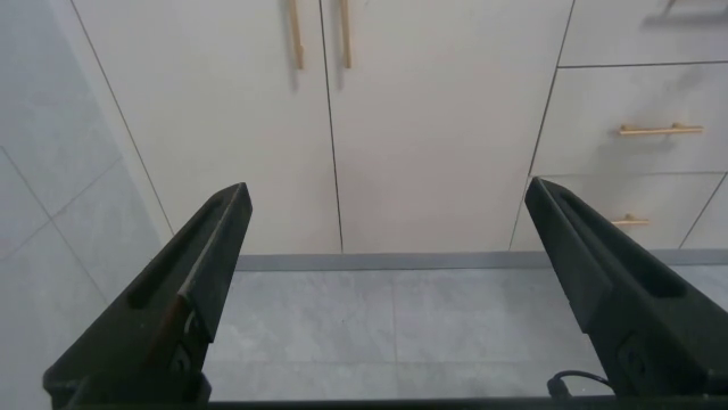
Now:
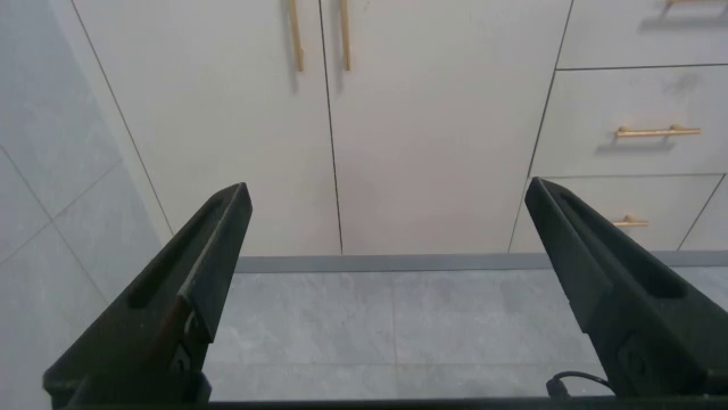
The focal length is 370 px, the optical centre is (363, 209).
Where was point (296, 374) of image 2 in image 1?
[296, 372]
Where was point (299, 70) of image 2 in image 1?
[299, 68]
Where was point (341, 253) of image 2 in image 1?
[342, 251]
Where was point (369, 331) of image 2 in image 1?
[369, 330]
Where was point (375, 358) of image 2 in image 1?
[376, 356]
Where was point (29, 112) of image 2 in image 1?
[27, 110]
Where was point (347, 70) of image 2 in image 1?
[348, 68]
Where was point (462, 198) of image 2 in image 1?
[462, 197]
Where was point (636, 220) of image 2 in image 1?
[636, 218]
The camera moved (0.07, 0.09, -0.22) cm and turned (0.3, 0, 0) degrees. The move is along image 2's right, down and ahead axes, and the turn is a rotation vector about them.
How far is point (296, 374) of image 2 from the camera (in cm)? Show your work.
Same point in image 1: (296, 372)
Lens distortion: small
Corrected for the turn = (296, 372) rotated by (-0.3, 0, 0) degrees = (296, 374)
Disparity in x = 296 - 296 = 0 px, too small to triangulate
Estimated depth ≈ 81.7 cm
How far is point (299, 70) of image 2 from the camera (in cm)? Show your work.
Same point in image 1: (299, 68)
Lens distortion: small
Corrected for the turn = (299, 68) rotated by (-0.3, 0, 0) degrees = (299, 70)
Disparity in x = 299 - 299 = 0 px, too small to triangulate
Estimated depth ≈ 66.7 cm
